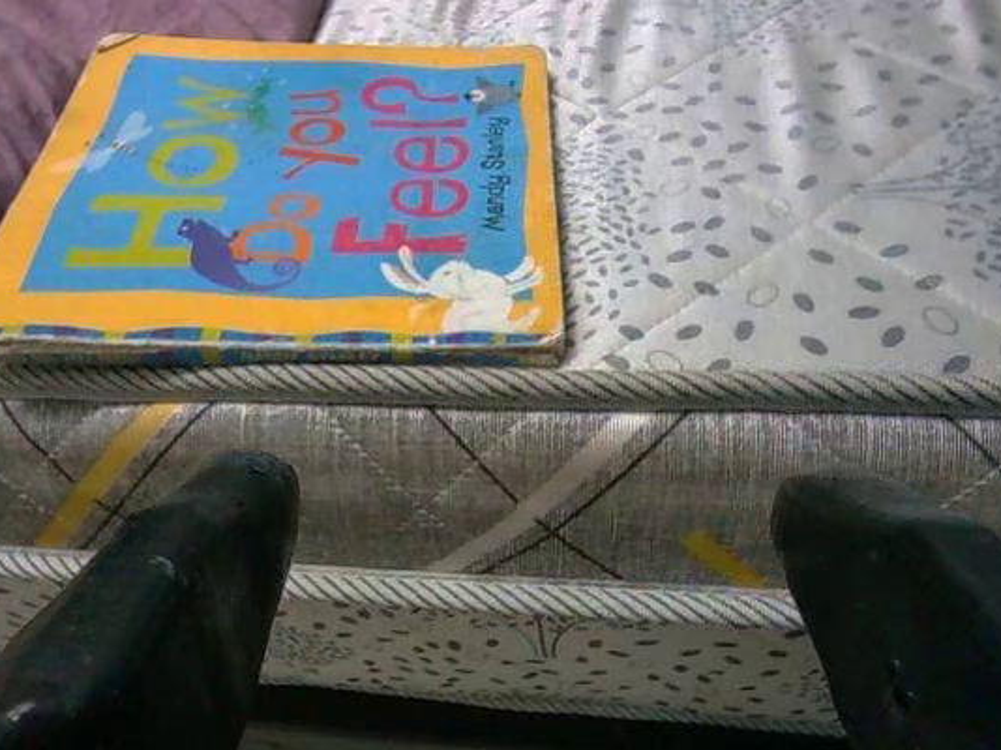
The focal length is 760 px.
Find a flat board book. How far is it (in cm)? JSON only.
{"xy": [280, 190], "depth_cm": 26.7}
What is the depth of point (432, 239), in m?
0.25
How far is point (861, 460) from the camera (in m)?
0.21
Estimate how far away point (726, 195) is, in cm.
26.3
